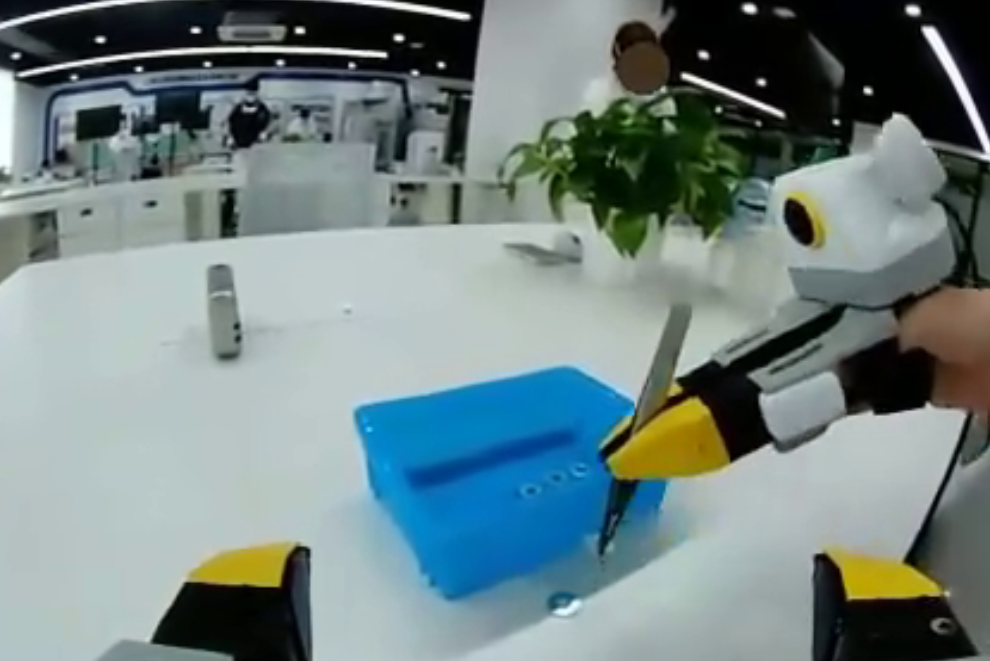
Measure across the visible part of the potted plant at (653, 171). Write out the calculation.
Actual size ≈ 32.6 cm
Edge pixels: (549, 200), (736, 149)
Size in the image = sqrt((736 - 549)^2 + (200 - 149)^2) = 194 px
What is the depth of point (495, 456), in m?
0.329
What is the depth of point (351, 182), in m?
1.576
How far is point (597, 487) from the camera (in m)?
0.248
